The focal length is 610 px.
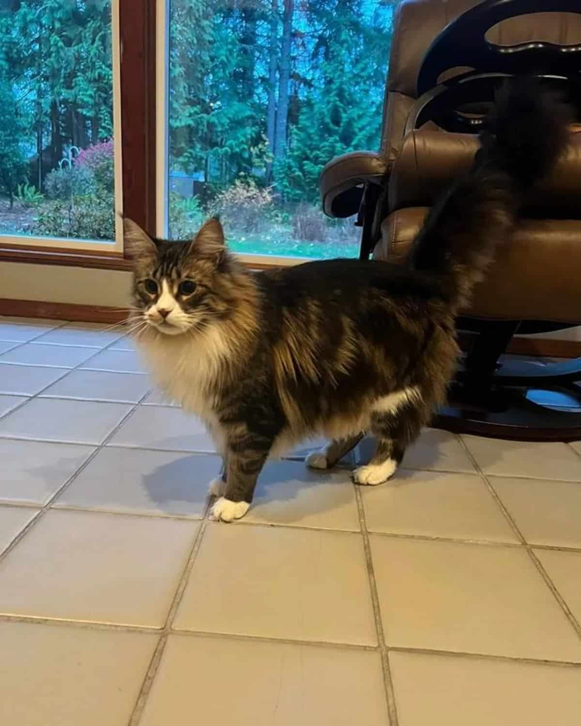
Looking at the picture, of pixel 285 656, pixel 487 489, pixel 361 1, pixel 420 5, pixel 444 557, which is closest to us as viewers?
pixel 285 656

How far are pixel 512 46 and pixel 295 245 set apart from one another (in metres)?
1.65

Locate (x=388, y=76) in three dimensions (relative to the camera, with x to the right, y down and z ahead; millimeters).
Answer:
(362, -1059, 2248)

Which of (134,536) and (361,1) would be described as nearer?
(134,536)

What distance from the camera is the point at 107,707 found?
77cm

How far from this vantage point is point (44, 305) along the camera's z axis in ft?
9.34

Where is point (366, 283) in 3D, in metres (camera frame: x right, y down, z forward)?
(0.17, -0.18, 1.34)

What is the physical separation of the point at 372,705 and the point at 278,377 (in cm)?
62

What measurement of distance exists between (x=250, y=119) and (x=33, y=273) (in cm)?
126

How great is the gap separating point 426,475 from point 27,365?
4.74 feet

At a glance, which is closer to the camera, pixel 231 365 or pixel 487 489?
pixel 231 365

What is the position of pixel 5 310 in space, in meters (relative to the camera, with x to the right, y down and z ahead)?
(-1.33, -0.24, 2.84)

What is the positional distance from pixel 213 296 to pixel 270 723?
72 cm

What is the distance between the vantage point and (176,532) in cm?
118

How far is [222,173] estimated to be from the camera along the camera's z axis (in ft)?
9.86

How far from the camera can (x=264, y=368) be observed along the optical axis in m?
1.21

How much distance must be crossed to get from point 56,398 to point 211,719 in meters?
1.29

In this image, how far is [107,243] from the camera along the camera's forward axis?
2916 millimetres

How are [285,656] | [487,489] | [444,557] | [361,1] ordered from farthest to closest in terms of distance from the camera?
[361,1] → [487,489] → [444,557] → [285,656]

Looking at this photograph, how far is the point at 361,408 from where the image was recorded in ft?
4.48

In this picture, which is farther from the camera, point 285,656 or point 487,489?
point 487,489

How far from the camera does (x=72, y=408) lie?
1.78 meters

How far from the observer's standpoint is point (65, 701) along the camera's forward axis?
2.55 feet
